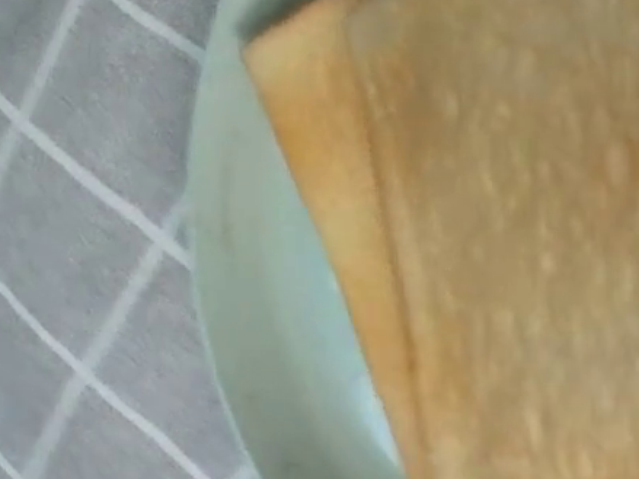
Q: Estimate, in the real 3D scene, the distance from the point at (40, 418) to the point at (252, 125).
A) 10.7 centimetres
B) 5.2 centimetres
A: A
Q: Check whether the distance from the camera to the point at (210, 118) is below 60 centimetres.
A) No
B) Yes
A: B
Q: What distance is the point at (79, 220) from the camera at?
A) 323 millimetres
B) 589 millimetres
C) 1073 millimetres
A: A
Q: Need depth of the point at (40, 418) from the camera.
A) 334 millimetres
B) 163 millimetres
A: A
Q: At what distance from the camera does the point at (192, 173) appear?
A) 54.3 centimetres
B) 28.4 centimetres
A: B
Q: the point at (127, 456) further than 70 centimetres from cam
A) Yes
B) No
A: B
